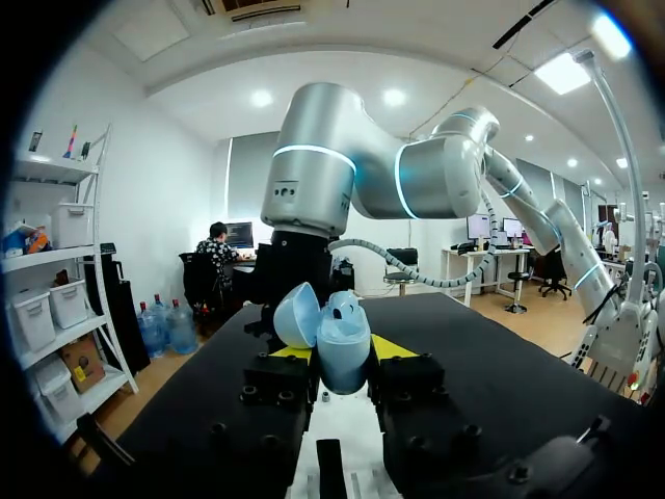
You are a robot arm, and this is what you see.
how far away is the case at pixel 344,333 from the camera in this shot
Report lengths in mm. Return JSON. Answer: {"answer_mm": 96}
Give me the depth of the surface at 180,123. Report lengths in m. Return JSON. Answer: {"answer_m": 1.732}
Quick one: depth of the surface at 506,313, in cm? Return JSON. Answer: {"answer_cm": 190.8}
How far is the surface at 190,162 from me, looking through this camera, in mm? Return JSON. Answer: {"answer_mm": 2102}
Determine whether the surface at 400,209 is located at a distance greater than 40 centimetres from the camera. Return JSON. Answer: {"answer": false}
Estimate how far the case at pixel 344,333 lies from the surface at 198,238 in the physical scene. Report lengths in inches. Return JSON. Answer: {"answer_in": 117.7}
